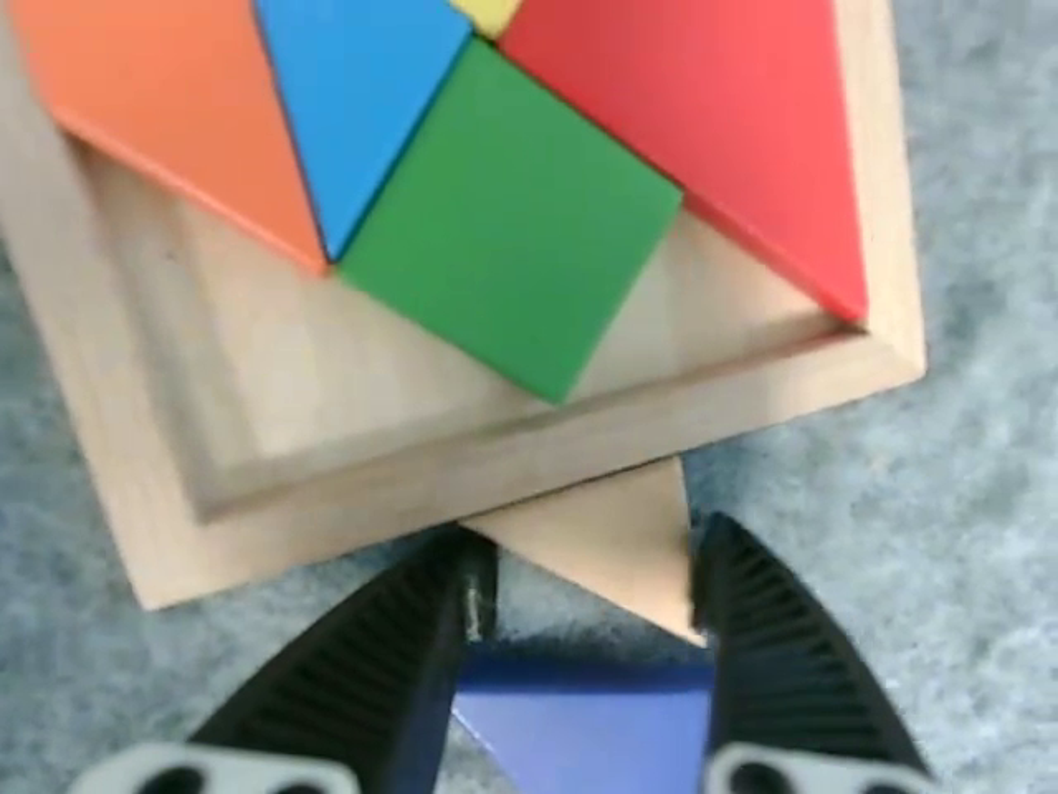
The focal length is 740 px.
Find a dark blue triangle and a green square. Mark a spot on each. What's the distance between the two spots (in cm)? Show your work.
Dark blue triangle: at (586, 730), depth ~ 12.1 cm
Green square: at (513, 248), depth ~ 9.8 cm
Offset in the image plane ~ 7.4 cm
Depth offset = 12.1 - 9.8 = 2.3 cm
Straight-line distance = sqrt(offset in the image plane**2 + depth offset**2) = sqrt(7.4**2 + 2.3**2) = 7.7 cm
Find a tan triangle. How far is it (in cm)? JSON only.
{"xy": [610, 538], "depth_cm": 11.5}
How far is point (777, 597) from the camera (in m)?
0.101
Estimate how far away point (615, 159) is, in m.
0.100
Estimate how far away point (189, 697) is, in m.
0.109
